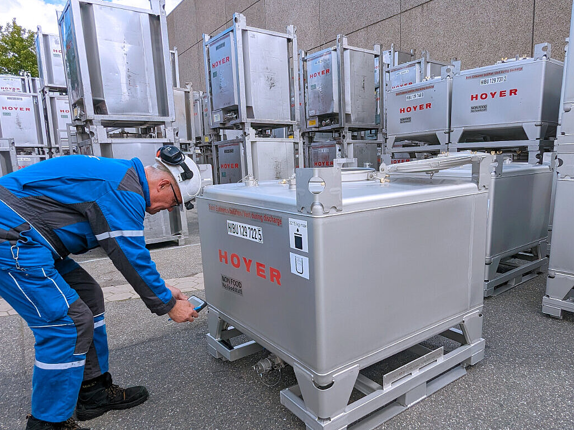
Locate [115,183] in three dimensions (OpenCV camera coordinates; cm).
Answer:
(-78, -15, 173)

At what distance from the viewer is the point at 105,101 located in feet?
16.3

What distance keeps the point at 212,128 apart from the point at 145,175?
559 cm

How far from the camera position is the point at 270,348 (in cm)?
194

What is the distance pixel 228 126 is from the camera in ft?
22.1

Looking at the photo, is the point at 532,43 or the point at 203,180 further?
the point at 532,43

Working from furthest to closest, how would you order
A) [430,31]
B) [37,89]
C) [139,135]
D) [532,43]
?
[37,89]
[430,31]
[532,43]
[139,135]

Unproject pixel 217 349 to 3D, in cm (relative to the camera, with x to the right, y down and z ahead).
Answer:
(-45, 86, 242)

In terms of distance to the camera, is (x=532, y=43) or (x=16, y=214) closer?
(x=16, y=214)

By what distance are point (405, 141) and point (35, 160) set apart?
8.57m

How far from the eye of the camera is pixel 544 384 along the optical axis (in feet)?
6.74

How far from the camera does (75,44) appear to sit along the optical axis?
15.5 ft

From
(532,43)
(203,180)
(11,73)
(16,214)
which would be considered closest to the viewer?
(16,214)

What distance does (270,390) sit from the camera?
6.99 ft

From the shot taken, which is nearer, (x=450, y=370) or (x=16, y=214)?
(x=16, y=214)

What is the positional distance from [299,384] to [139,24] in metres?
5.20

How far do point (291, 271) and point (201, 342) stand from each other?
55.1 inches

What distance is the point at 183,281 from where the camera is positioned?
158 inches

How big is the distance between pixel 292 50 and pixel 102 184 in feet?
19.0

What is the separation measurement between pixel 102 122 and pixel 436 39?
23.6 ft

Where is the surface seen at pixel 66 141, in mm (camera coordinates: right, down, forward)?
(-5107, -1697, 8805)

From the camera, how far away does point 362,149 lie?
7.81m

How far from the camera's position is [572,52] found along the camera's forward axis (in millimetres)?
2715
